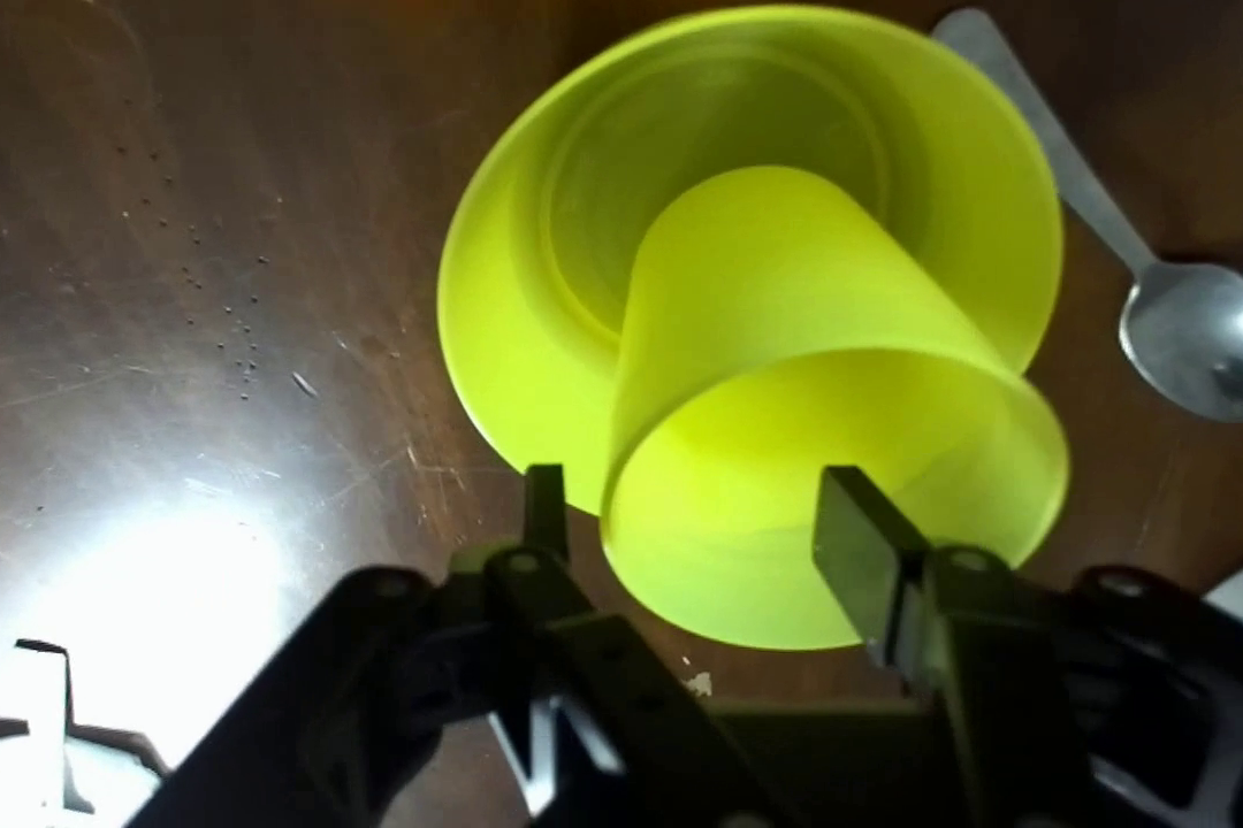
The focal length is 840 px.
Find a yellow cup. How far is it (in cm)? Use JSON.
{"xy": [910, 412], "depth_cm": 18.4}
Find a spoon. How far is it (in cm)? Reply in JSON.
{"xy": [1197, 312], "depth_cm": 21.2}
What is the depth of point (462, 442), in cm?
25.6
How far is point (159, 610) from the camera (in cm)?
31.8
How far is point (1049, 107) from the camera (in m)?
0.185
